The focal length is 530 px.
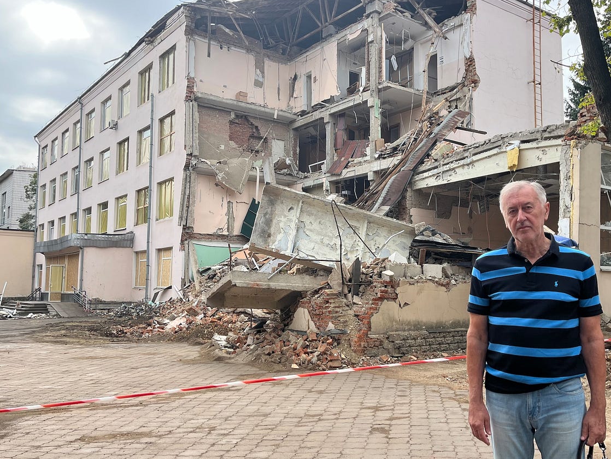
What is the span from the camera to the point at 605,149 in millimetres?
11192

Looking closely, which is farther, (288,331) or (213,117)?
(213,117)

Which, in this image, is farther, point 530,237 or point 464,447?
point 464,447

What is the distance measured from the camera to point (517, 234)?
2378mm

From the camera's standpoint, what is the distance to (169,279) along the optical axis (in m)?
23.8

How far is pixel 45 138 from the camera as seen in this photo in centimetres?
4171

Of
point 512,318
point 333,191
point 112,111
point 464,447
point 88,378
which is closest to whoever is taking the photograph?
point 512,318

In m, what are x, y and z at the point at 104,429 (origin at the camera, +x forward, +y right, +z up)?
(5.79, -2.14, -2.13)

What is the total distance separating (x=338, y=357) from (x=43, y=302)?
2252cm

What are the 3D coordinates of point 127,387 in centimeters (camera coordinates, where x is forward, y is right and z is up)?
(831, -272, -242)

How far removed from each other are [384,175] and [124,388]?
11660mm

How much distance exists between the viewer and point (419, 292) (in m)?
10.6

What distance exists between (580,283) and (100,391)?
7.41m

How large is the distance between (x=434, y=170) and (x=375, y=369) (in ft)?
25.3

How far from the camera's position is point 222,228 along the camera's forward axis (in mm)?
24187

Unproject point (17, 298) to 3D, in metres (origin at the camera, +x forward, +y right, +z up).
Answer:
(37.16, -19.45, -4.70)

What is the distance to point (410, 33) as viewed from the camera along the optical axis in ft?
77.6

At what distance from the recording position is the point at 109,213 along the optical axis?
29789 millimetres

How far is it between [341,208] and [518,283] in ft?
30.9

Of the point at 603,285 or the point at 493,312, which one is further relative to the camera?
the point at 603,285

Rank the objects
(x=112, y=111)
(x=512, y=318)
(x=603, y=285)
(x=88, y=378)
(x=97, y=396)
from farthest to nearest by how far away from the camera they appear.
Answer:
(x=112, y=111)
(x=603, y=285)
(x=88, y=378)
(x=97, y=396)
(x=512, y=318)

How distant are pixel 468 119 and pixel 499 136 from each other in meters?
8.63

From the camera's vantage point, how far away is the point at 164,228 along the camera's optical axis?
79.6 feet
